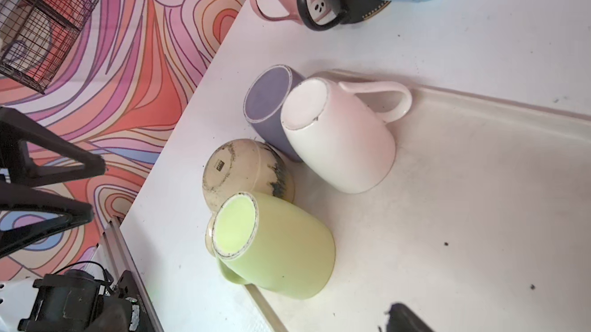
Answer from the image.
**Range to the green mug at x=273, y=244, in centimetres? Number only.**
24.9

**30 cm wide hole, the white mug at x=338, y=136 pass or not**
Yes

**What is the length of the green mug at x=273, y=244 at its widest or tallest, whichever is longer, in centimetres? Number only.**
11.9

